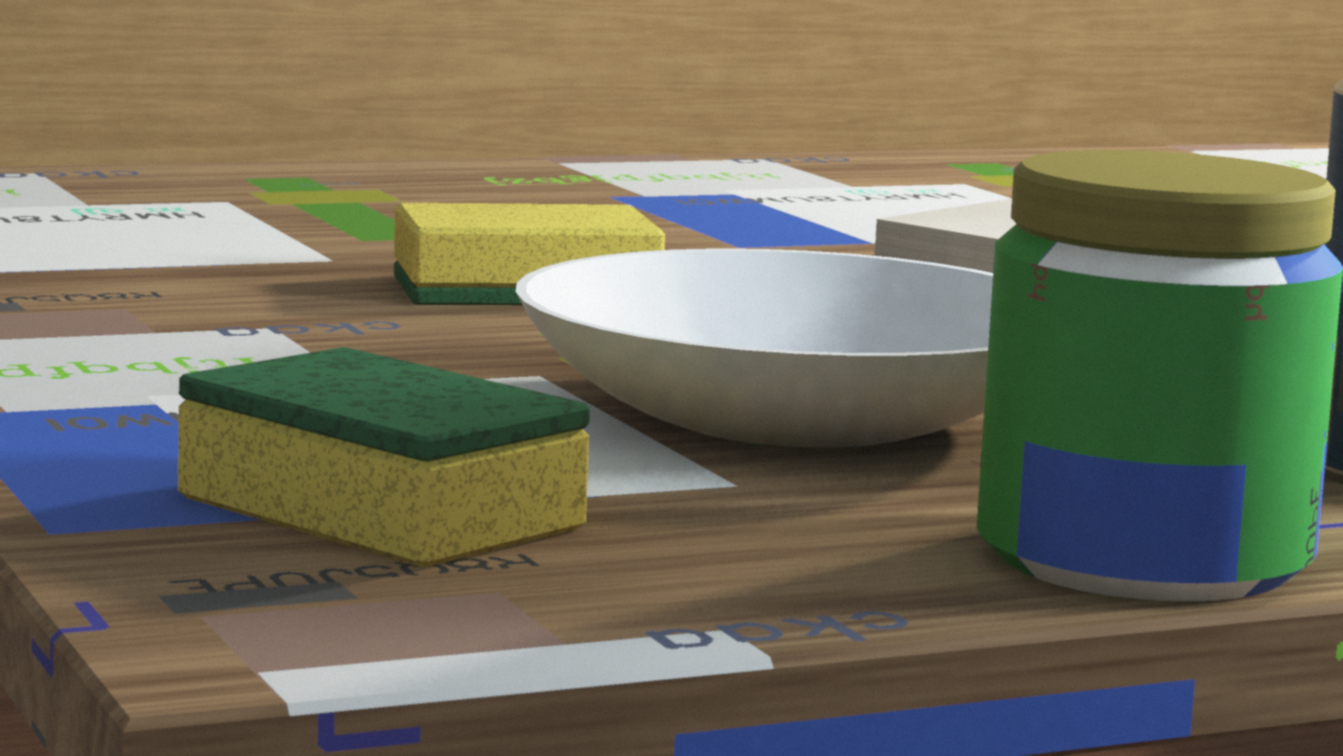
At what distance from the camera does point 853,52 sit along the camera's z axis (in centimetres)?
367.6

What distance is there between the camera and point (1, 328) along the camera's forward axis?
93.6cm

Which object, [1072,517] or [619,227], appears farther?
[619,227]

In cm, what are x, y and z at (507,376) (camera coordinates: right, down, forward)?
(-5.0, 0.0, 89.7)

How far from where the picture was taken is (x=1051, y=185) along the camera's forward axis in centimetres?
67.9

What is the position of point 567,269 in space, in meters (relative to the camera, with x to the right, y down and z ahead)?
(-0.031, -0.033, 0.887)

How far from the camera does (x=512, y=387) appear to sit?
734 millimetres

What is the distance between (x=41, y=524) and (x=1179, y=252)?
0.907 ft

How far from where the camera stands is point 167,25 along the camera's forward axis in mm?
3395

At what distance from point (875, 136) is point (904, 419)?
9.628 ft

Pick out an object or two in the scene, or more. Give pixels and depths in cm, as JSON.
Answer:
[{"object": "jar", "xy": [1160, 373], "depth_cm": 66.8}]

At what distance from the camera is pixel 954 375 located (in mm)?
786

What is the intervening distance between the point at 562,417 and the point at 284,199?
21.04 inches

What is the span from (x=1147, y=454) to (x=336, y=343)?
13.39 inches

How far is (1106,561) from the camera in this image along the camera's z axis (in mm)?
680

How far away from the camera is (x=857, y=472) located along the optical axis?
2.610ft

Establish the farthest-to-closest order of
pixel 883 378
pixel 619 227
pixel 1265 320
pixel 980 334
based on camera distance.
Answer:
pixel 619 227 → pixel 980 334 → pixel 883 378 → pixel 1265 320
